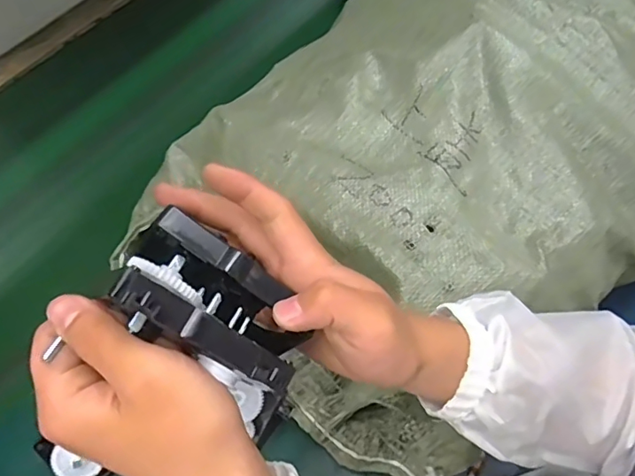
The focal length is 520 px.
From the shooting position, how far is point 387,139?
49.8cm

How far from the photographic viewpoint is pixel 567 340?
339 millimetres

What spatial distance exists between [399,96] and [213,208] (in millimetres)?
295

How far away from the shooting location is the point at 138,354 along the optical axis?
23.4 cm

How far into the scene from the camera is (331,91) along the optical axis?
51.3 cm

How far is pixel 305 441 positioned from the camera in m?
0.48

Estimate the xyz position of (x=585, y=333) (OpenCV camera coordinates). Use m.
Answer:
(0.180, 0.064, 0.348)

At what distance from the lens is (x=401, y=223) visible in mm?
450

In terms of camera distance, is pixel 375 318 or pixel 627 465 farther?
pixel 627 465

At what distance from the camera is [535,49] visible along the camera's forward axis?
515 millimetres

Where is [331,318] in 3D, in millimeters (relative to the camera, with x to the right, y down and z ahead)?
(7, 40, 256)

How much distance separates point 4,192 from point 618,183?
27.21 inches

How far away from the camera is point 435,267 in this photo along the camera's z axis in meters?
0.43

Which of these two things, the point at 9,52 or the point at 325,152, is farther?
the point at 9,52

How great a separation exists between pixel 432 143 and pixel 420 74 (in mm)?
74

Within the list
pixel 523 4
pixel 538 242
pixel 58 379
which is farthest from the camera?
pixel 523 4

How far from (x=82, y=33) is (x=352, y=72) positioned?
477 mm

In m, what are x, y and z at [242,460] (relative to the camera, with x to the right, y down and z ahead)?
(-0.036, 0.107, 0.251)

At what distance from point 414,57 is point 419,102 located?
0.156 feet

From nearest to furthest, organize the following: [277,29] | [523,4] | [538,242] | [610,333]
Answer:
[610,333] → [538,242] → [523,4] → [277,29]

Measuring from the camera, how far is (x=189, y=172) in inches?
21.94

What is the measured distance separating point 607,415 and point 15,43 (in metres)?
0.84
